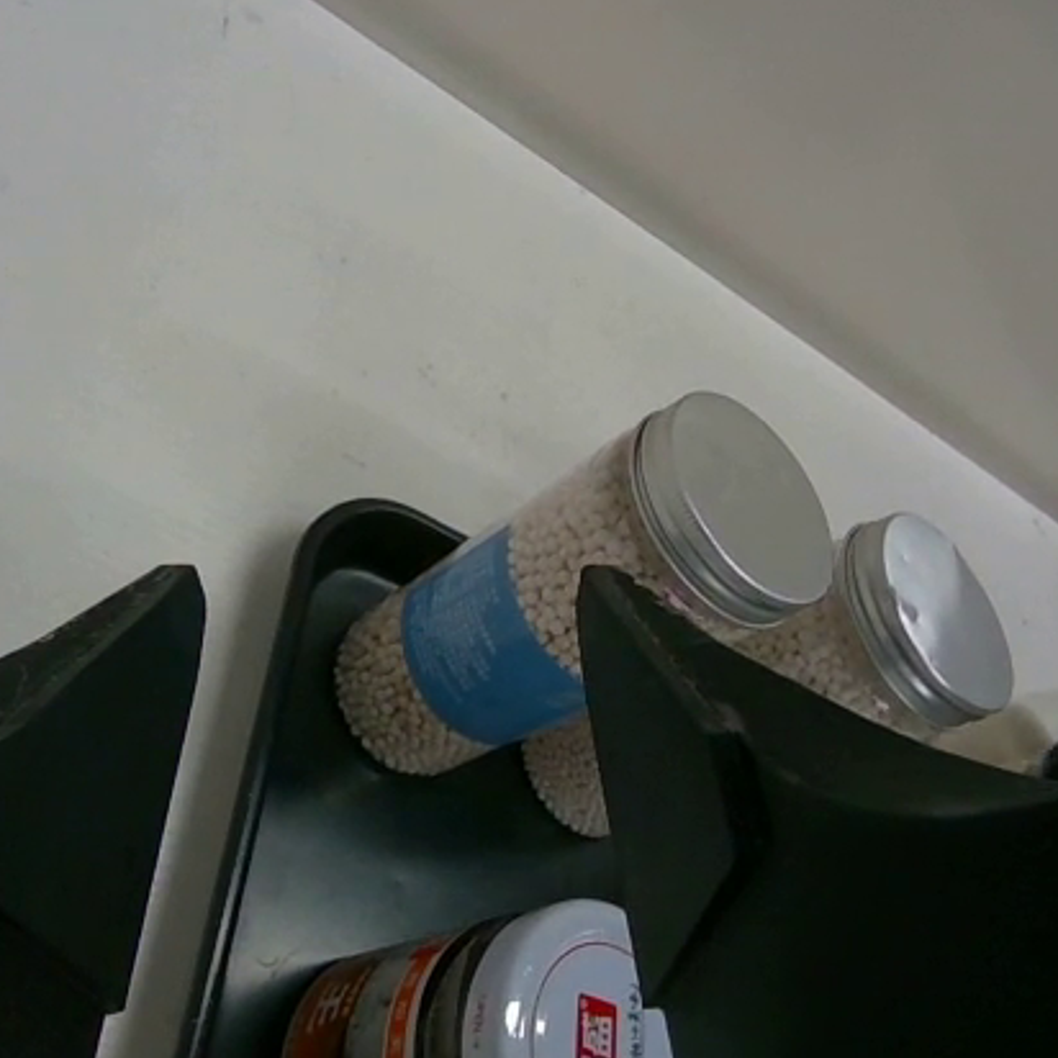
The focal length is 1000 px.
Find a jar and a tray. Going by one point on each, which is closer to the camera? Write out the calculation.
Jar: at (697, 502), depth: about 22.3 cm
Tray: at (353, 858), depth: about 29.9 cm
Comparison: 22.3 < 29.9
Closer: jar
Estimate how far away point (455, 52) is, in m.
0.56
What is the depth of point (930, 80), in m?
0.55
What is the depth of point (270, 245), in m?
0.41
